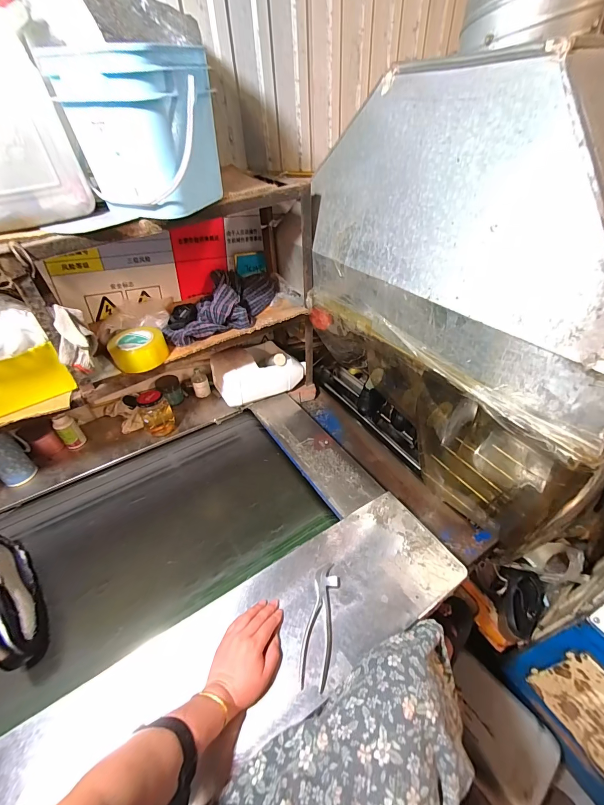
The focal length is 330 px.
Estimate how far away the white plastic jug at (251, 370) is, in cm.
107.0
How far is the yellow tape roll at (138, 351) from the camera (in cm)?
77.6
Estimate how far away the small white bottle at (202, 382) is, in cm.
106.5
